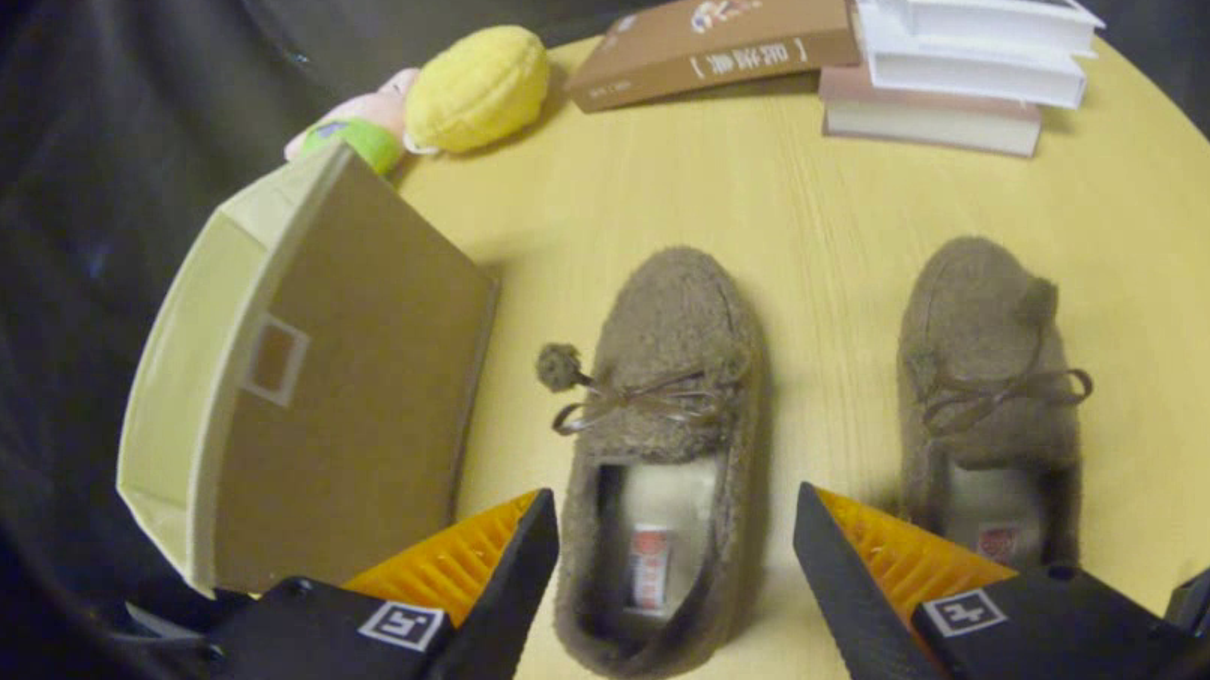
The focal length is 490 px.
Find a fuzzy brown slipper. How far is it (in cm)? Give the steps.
Pixel: (662, 422)
Opposite edges: (572, 471), (752, 458)
Apparent size = sqrt((752 - 572)**2 + (471 - 458)**2) = 180 px
Physical size ~ 6.8 cm
Depth = focal length * physical size / apparent size = 490 * 6.8 / 180 = 18.5 cm
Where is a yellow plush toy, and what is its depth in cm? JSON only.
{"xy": [476, 96], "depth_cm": 39.0}
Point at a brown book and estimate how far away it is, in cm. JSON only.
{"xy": [763, 29], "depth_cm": 34.3}
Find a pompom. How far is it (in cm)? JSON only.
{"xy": [556, 367], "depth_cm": 18.3}
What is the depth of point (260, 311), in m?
0.161
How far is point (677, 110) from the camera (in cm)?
41.4
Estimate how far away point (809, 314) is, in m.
0.271
